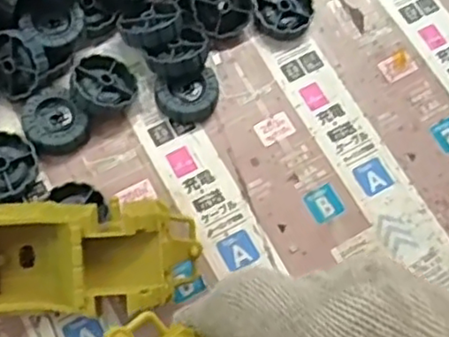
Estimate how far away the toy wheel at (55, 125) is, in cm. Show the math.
Endpoints: (21, 122), (89, 122)
Actual size ≈ 4.1 cm
Apparent size = 89 - 21 = 68 px
Focal length ≈ 640 px
Depth = focal length × actual size / apparent size = 640 × 4.1 / 68 = 38.6 cm
